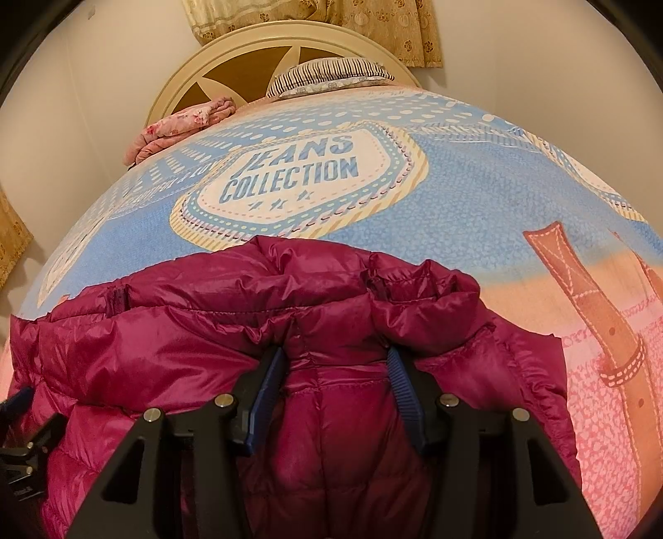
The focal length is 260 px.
How far does the spot at 288,98 lie from the point of view of this shot? -> 96.1 cm
When you look at this picture and think about how far things are from the camera, which would you say is nearer, the spot at 403,498 or the spot at 517,137? -> the spot at 403,498
How far is the spot at 517,137 from the spot at 403,498? -> 54.5 cm
Could you figure out which of the spot at 323,484 and the spot at 155,335 is farther away? -> the spot at 155,335
The spot at 155,167 and the spot at 118,346: which one is nearer to the camera? -> the spot at 118,346
Find the real distance, not the image one, between the spot at 323,484 and the spot at 155,167. -> 86.4 cm
Straight-line distance, the spot at 155,335 to the spot at 118,346? -> 2.6 cm
